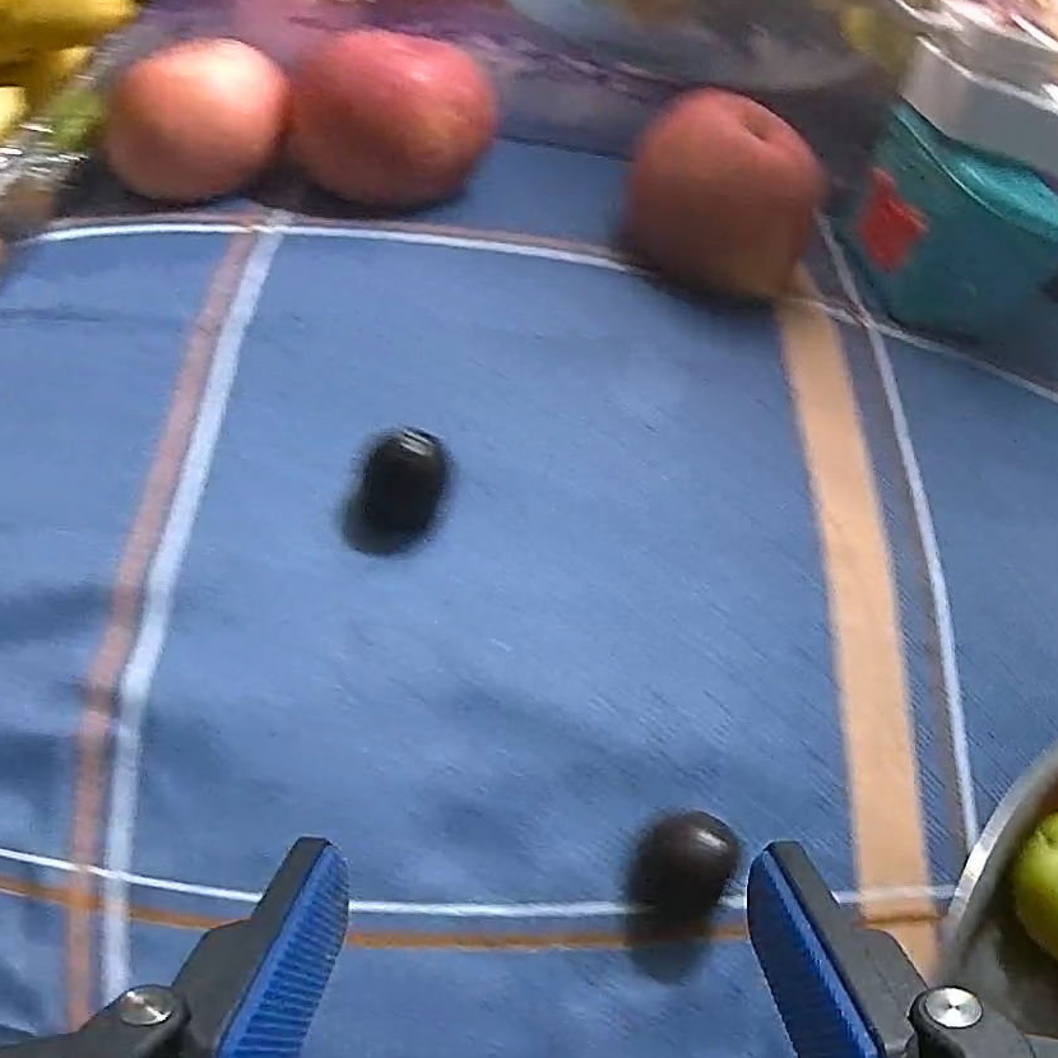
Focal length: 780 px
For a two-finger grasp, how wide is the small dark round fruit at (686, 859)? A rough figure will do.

Roughly 2cm.

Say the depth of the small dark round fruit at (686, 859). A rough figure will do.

Roughly 17cm.

